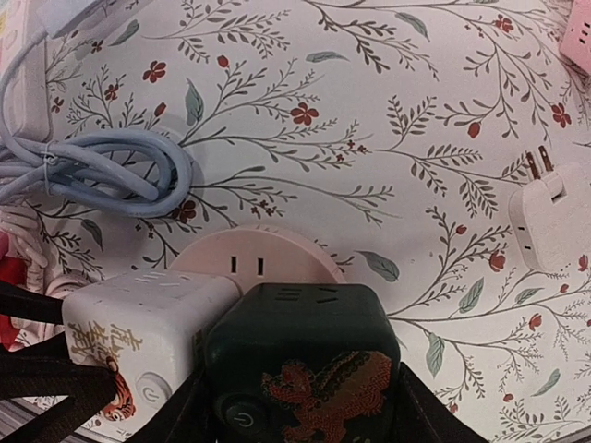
- Which object, the spot at <378, 92> or the spot at <356, 333>, has more distance to the camera?
- The spot at <378, 92>
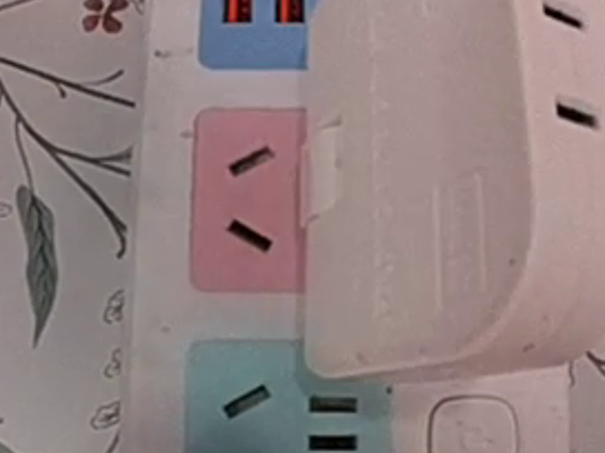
- Which object, the spot at <105, 429> or the spot at <214, 298>, has more distance to the camera?
- The spot at <105, 429>
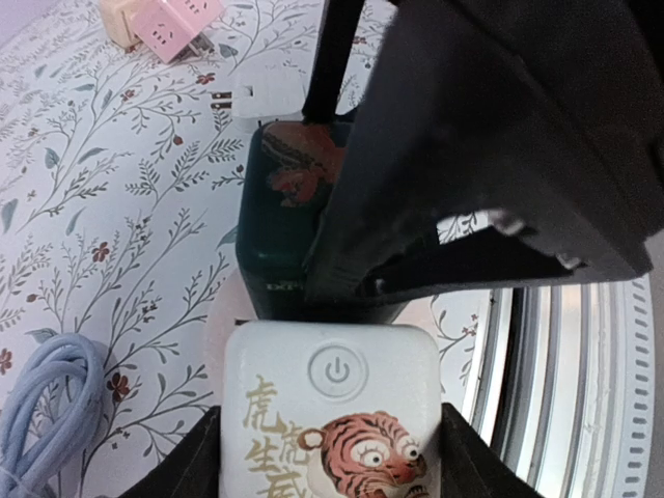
- Which object, the spot at <208, 156> or the spot at <513, 366>, has more distance to the camera?
- The spot at <208, 156>
